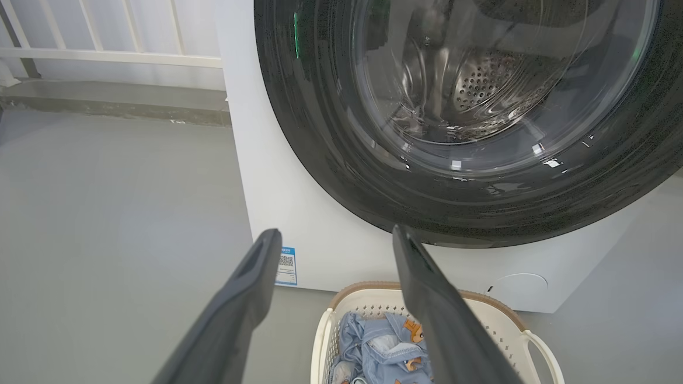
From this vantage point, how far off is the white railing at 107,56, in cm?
About 108.3 cm from the camera.
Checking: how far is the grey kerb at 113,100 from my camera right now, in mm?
1130 mm or so.
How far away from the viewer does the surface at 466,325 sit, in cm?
I'd say 6.7 cm.
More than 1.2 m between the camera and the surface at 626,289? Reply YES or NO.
NO
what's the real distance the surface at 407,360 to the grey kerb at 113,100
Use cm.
Approximately 137.4 cm.
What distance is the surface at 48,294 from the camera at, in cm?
Depth: 54.0 cm.
